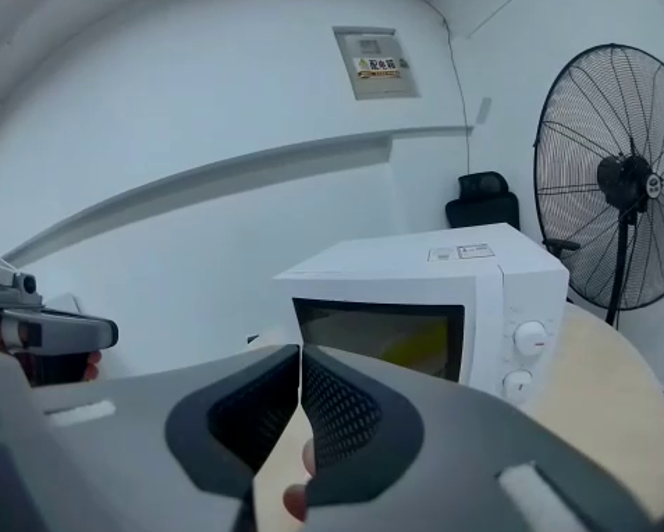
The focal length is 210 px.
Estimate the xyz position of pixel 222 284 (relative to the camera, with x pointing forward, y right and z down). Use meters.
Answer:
(1.195, -0.677, 0.127)

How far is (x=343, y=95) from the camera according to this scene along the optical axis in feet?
3.10

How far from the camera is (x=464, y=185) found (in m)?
1.14

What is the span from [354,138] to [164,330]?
1771 millimetres

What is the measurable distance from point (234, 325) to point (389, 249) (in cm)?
120.8

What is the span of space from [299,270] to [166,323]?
1.38 meters

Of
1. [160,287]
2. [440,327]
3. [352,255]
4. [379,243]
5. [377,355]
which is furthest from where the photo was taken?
[160,287]

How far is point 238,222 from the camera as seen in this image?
113.3 centimetres

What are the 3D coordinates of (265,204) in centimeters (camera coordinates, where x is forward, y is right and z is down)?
(114.1, -38.5, -35.9)

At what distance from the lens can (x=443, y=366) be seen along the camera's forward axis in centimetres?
28.0

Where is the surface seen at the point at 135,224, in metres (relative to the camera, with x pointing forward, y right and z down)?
(0.991, -1.251, -0.240)

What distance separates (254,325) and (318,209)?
84.5 centimetres

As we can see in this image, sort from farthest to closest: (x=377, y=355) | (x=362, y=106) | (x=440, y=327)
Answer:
1. (x=362, y=106)
2. (x=377, y=355)
3. (x=440, y=327)

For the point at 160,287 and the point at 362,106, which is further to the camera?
the point at 160,287

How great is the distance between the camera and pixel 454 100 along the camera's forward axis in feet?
3.54

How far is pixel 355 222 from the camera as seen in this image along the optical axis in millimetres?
1271

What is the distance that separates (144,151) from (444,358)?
1.49m

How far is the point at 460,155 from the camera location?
1196mm

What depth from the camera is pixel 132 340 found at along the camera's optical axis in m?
1.15

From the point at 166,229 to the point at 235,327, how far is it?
2.557ft

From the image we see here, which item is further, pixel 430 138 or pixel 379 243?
pixel 430 138

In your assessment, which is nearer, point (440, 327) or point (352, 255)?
point (440, 327)

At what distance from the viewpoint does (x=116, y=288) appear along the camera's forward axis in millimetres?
1044
